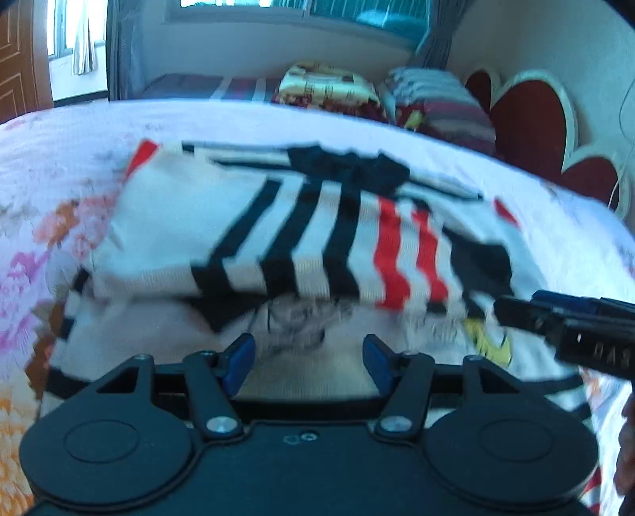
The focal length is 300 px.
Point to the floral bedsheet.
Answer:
[60,167]

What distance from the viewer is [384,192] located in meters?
0.31

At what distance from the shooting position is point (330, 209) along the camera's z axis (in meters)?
0.25

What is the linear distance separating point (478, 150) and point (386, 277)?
1.41 metres

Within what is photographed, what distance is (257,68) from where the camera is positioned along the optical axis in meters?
1.47

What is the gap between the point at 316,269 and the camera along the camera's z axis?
0.19 metres

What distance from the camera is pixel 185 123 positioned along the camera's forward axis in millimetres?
369

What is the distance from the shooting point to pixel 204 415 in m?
0.06

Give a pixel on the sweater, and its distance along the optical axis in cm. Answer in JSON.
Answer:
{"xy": [278, 238], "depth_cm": 21.0}

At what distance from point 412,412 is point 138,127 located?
18.50 inches

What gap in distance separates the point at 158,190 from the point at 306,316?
173 mm

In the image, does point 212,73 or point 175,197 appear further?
point 212,73

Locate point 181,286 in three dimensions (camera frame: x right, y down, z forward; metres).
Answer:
(-0.076, 0.010, 0.164)

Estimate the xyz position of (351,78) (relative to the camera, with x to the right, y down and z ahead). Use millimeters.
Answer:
(219, -994, 1286)

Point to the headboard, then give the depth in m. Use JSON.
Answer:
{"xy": [528, 119], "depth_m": 1.088}

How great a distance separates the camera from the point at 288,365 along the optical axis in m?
0.17

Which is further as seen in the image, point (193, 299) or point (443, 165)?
point (443, 165)

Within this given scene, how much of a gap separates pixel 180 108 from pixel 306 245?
1.273ft

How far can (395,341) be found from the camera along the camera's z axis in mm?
192

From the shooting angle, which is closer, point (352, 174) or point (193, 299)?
point (193, 299)
